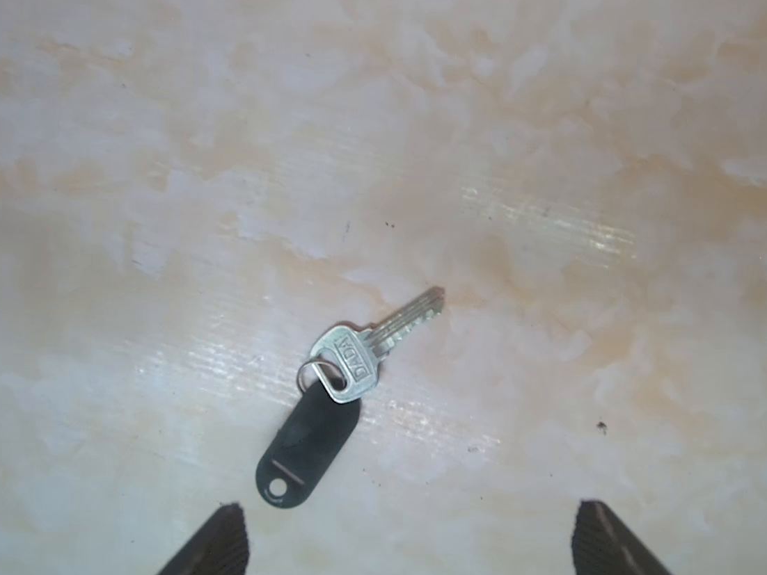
In image coordinates, the silver key at column 354, row 349 lies on the following side of the gripper: left.
On the horizontal axis of the image, the gripper is positioned relative to the black-tagged key at column 317, row 427 on the right.
